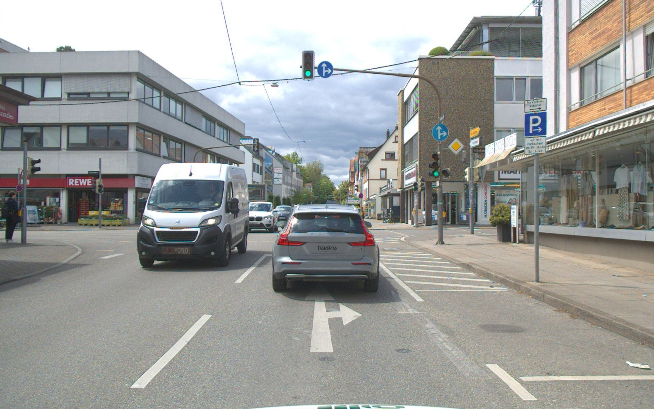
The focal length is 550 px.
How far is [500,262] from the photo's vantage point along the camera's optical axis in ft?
43.2

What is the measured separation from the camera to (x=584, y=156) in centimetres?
1637

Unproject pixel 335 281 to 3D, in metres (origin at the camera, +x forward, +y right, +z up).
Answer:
(8.99, 0.05, -1.25)

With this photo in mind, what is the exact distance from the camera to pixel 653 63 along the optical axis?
15.4 m

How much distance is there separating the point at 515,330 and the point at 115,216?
126 feet

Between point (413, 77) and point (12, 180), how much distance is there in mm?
35026

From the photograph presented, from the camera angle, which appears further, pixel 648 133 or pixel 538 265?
pixel 538 265

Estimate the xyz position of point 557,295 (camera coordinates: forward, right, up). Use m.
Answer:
(8.70, 3.57, -1.42)

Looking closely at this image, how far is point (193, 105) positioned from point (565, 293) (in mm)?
48422

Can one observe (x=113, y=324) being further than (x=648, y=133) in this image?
No

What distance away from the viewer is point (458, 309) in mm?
8194

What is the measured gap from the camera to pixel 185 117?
172 feet

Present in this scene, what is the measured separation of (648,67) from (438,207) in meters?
24.6

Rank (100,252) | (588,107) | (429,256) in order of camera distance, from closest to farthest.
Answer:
(429,256), (100,252), (588,107)

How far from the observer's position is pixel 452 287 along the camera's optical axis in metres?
10.3

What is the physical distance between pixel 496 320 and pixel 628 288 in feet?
10.4

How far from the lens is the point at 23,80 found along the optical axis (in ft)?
139

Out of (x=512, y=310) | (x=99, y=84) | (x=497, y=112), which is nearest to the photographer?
(x=512, y=310)

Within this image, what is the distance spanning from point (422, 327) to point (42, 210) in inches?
1621

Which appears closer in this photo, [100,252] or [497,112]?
[100,252]

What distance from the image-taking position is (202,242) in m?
12.8

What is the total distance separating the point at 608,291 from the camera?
8.84 meters

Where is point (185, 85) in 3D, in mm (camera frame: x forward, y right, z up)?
(50514, -13479, 10157)
